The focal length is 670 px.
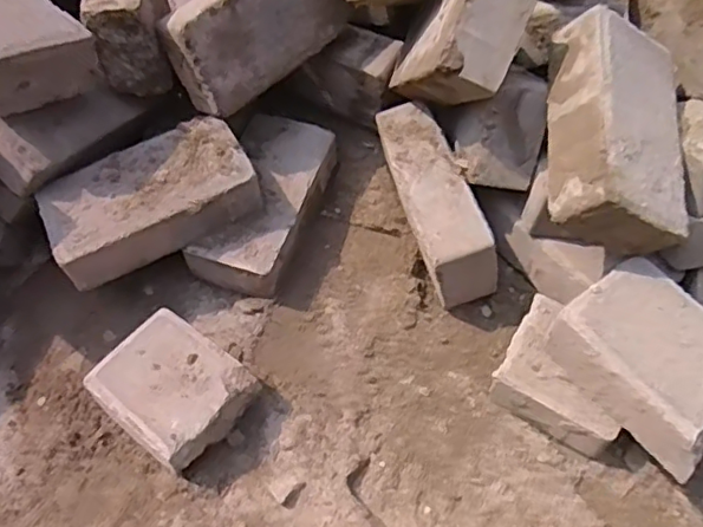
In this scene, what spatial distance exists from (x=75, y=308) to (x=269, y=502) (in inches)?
12.07

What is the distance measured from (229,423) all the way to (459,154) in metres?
0.35

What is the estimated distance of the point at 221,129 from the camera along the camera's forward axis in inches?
27.49

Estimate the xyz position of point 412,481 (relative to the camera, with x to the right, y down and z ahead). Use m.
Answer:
(0.056, 0.199, 0.620)

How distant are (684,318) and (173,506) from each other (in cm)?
47.2

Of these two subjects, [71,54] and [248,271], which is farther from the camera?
[248,271]

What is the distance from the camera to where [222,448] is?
628mm

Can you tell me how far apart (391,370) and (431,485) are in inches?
4.68

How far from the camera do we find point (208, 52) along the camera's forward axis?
2.129 ft

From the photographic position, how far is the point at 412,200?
0.68 metres

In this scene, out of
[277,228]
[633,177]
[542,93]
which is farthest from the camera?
[277,228]

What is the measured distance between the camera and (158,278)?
2.367 feet

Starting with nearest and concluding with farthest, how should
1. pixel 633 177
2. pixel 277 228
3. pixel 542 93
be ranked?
pixel 633 177, pixel 542 93, pixel 277 228

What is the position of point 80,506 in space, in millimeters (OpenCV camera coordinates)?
(-246, 220, 603)

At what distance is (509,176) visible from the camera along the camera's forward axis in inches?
26.40

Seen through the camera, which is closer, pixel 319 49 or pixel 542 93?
pixel 542 93

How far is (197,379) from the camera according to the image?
60.5 centimetres

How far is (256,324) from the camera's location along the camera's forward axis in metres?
0.71

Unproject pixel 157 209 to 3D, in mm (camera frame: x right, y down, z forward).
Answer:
(-189, -53, 651)

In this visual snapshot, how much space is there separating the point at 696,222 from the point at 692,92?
139 millimetres

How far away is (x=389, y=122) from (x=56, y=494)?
493 millimetres

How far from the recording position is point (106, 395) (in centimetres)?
60.3

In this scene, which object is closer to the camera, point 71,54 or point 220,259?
point 71,54
